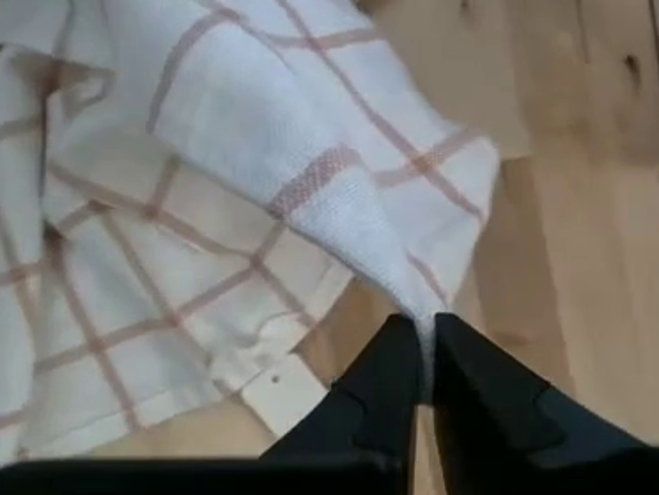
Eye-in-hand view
### Quick one: depth of the surface at (596, 274)?
(A) 1.173 m
(B) 0.481 m
(C) 0.308 m
(D) 0.751 m
(C) 0.308 m

### Need depth of the surface at (564, 286) from the camera.
(A) 0.308 m
(B) 0.599 m
(A) 0.308 m

### Would the surface at (581, 465) be farther from the viewpoint than the surface at (229, 444)?
(A) No
(B) Yes
(A) No

### How far does the surface at (41, 71) lie from the point of view of this shot?
(A) 0.430 m
(B) 0.273 m
(C) 0.678 m
(B) 0.273 m

### Guess how far the surface at (112, 352) is from the lens.
(A) 0.298 m
(B) 0.152 m
(A) 0.298 m

### Is the gap between the camera and the surface at (211, 428) smaller than 0.66 m?
(A) No
(B) Yes
(B) Yes

